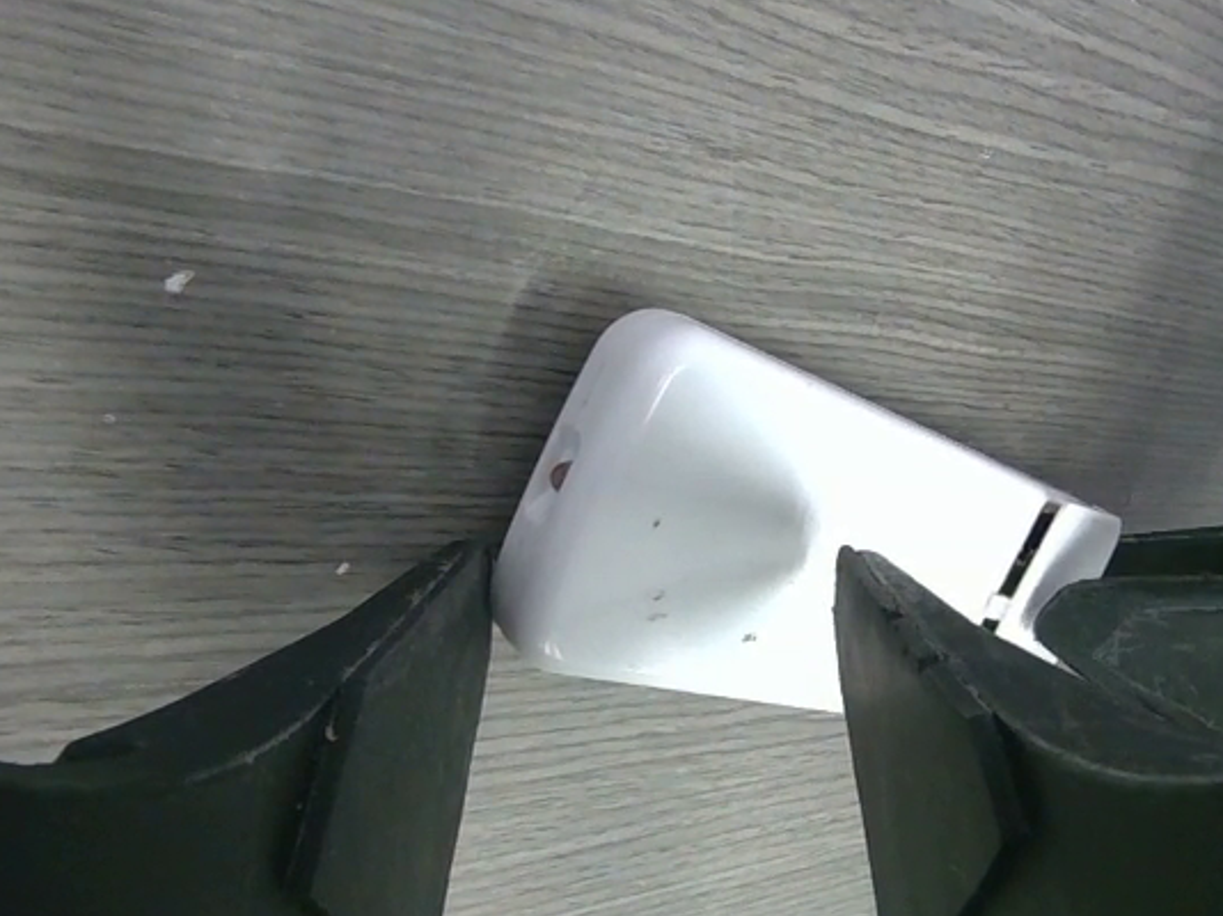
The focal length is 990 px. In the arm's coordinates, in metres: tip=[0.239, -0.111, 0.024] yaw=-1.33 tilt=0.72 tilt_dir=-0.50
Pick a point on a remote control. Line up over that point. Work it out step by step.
Remote control: pixel (734, 509)
Spot straight below the gripper: (654, 563)
Gap right in the image ≈ 0.011 m
Gap up in the image ≈ 0.008 m
Image right, in the arm's axes = (cos(yaw), sin(yaw)) = (cos(-1.33), sin(-1.33)) = (0.238, -0.971)
Image up, in the arm's axes = (-sin(yaw), cos(yaw)) = (0.971, 0.238)
Move = gap right × image right + gap up × image up = 0.011 × (0.238, -0.971) + 0.008 × (0.971, 0.238) = (0.010, -0.009) m
Goal = tip + move = (0.239, -0.111) + (0.010, -0.009) = (0.249, -0.120) m
Length of the move = √(0.010² + (-0.009)²) = 0.013 m
Lined up already (within 0.02 m)? 0.013 < 0.02, so yes
